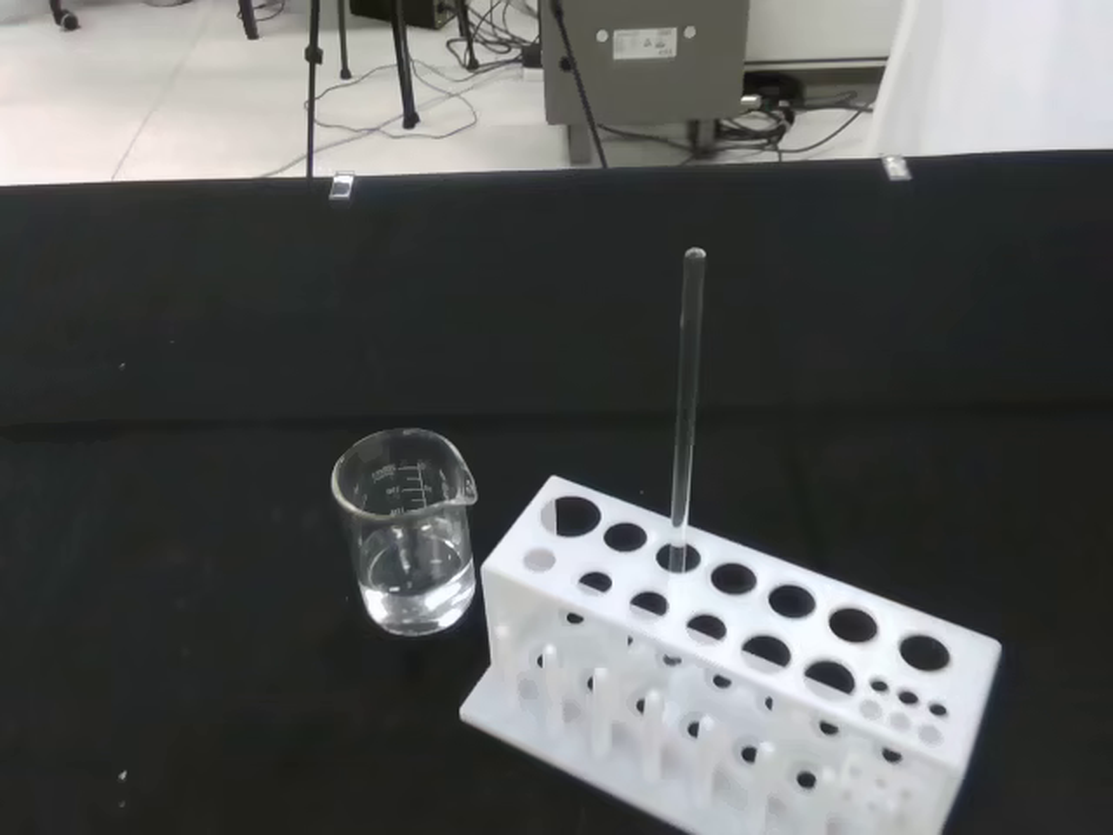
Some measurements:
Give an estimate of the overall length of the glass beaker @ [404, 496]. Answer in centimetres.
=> 11.5 centimetres
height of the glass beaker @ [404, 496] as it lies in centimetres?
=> 9.9 centimetres
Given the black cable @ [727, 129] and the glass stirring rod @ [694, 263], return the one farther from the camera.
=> the black cable
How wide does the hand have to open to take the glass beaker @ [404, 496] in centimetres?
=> 6.2 centimetres
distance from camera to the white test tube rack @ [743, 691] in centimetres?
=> 47.1 centimetres
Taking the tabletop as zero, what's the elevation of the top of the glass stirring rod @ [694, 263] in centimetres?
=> 24.3 centimetres
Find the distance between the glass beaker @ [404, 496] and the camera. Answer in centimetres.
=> 60.4 centimetres
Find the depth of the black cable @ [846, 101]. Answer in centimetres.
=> 280.4 centimetres
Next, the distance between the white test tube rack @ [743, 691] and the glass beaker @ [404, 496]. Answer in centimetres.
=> 22.9 centimetres
